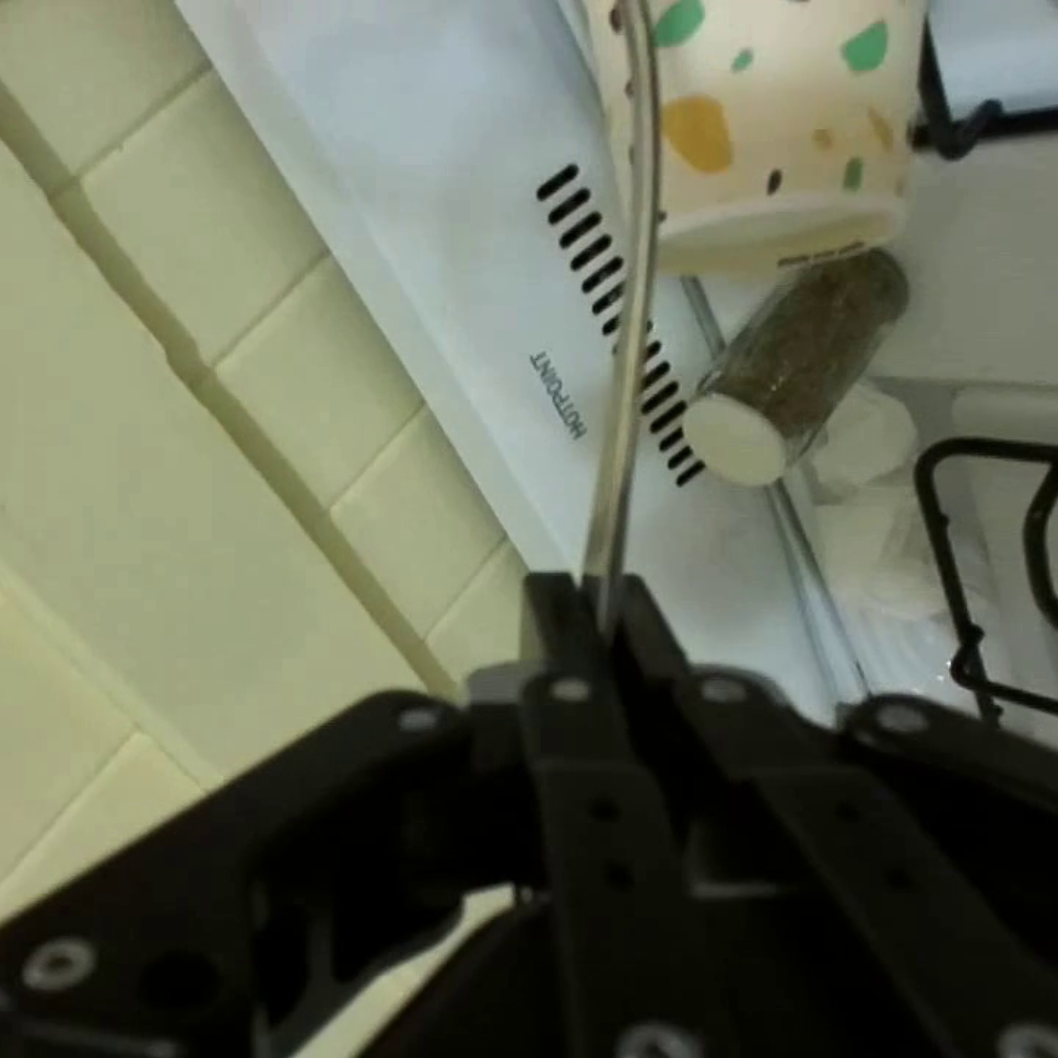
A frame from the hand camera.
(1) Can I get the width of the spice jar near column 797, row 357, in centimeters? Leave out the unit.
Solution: 4.0
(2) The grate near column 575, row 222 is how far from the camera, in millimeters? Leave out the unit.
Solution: 406
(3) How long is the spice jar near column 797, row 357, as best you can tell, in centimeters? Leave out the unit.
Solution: 9.6
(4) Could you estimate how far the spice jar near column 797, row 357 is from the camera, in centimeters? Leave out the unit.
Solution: 35.8
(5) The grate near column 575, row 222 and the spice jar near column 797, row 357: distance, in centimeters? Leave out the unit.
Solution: 10.0
